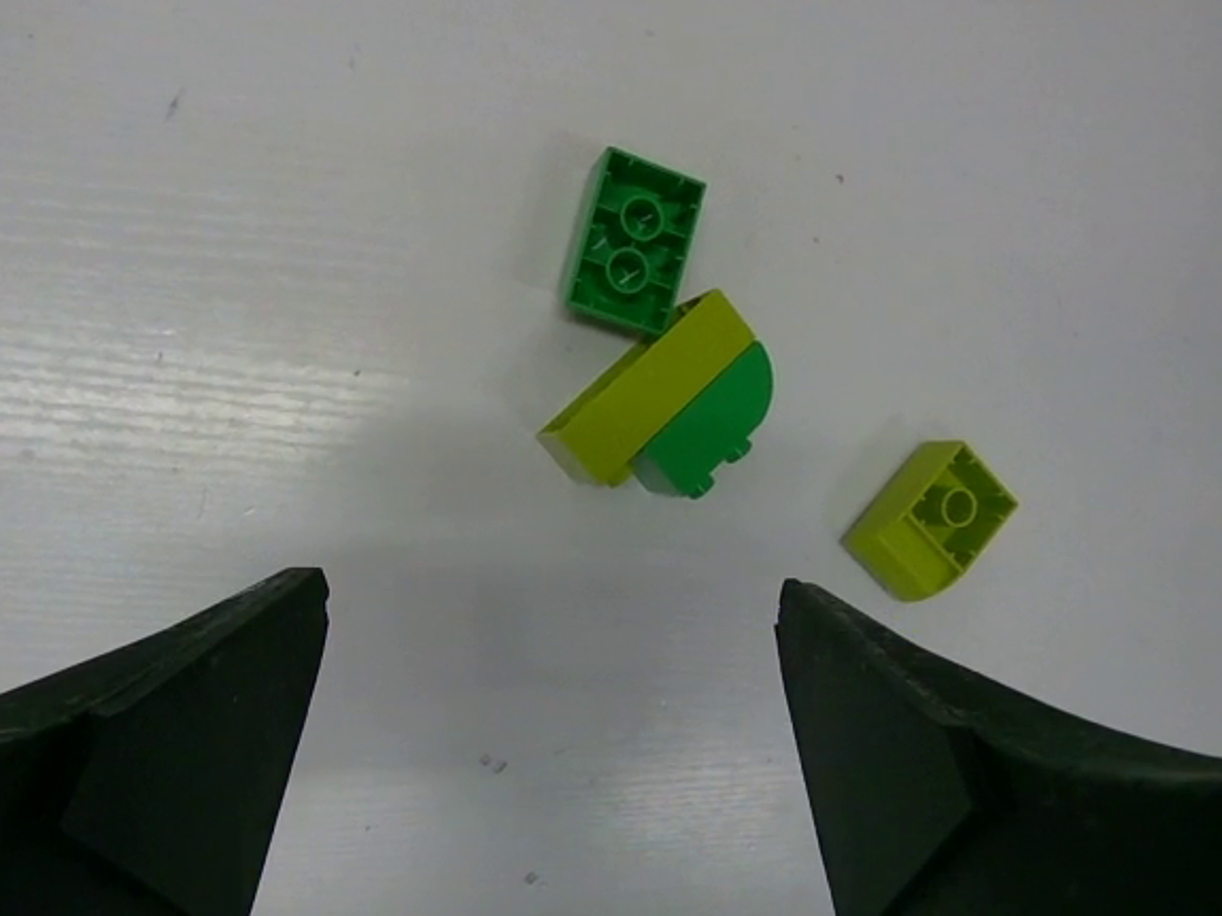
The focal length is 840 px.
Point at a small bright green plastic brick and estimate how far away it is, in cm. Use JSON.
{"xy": [942, 509], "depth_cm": 27.0}
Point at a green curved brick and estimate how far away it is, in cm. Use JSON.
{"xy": [710, 434], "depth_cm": 23.9}
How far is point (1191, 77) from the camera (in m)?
0.311
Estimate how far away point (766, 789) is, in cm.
28.3
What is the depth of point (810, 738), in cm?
12.6
